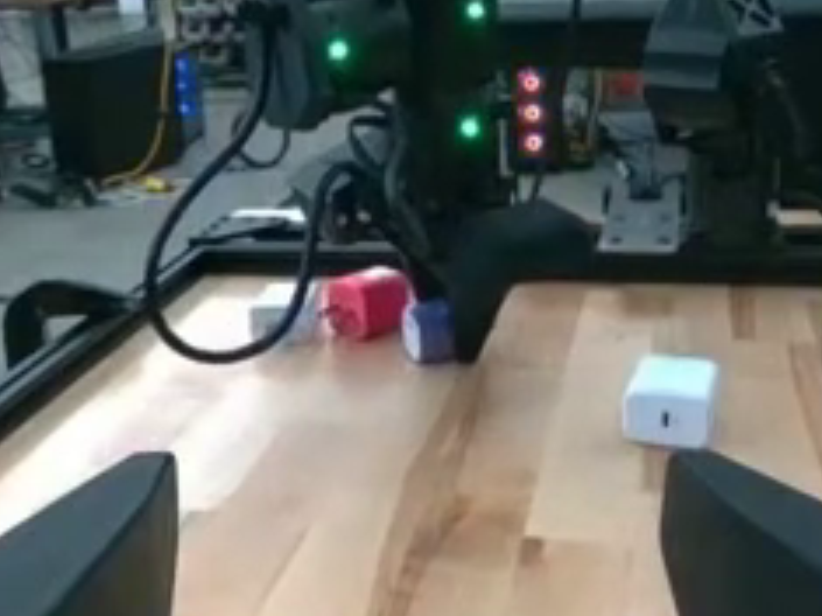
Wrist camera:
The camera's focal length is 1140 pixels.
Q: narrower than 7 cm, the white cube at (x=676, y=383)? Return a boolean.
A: True
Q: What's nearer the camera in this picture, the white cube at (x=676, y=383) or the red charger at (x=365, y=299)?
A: The nearer one is the white cube.
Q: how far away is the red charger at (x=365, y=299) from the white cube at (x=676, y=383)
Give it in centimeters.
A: It's about 21.2 cm.
